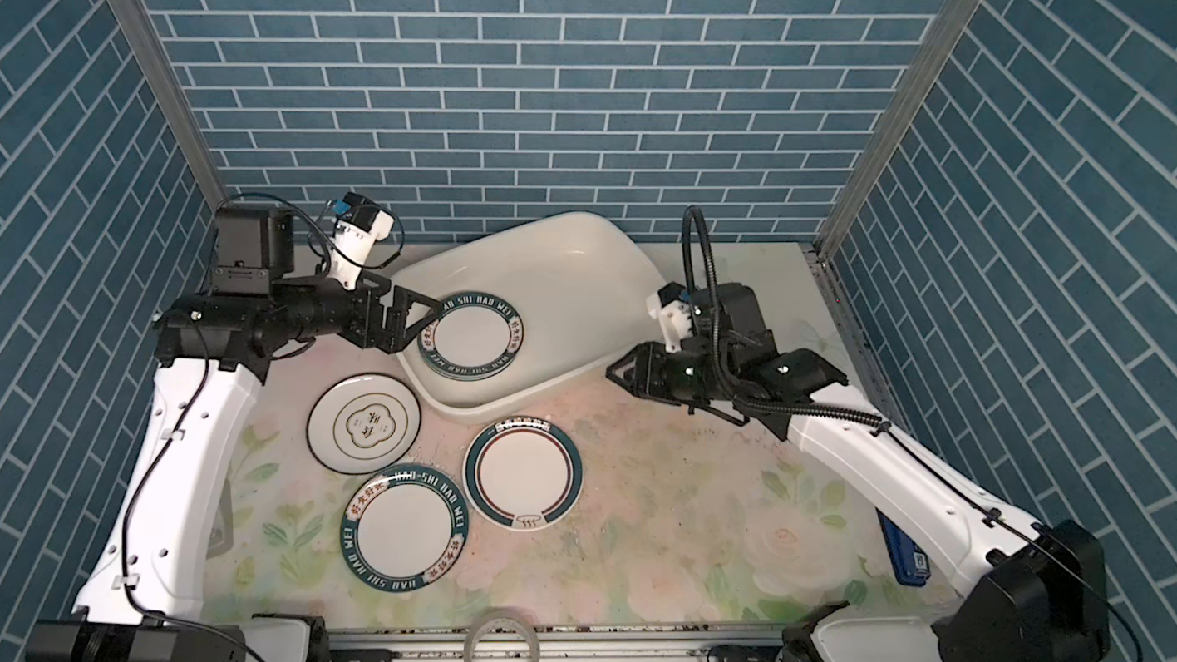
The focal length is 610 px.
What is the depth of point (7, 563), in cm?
68.4
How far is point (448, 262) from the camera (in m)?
1.113
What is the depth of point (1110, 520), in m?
0.682
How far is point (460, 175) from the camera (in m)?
1.141
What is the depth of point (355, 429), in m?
0.974
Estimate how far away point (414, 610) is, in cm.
81.1
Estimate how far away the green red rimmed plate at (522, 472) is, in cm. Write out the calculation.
Opposite edges: (460, 472), (584, 472)
Real size: about 18.6 cm
Apparent size = 584 - 460 = 124 px
Distance from the camera = focal length * real size / apparent size = 610 * 18.6 / 124 = 91.5 cm
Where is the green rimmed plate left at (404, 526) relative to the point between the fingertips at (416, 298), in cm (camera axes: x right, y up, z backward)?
-4.2, -32.3, -16.2
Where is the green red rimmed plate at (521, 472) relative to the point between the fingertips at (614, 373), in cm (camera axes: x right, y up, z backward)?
-12.2, -16.3, -11.3
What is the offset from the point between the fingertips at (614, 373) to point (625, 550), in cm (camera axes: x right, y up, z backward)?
2.4, -25.6, -5.1
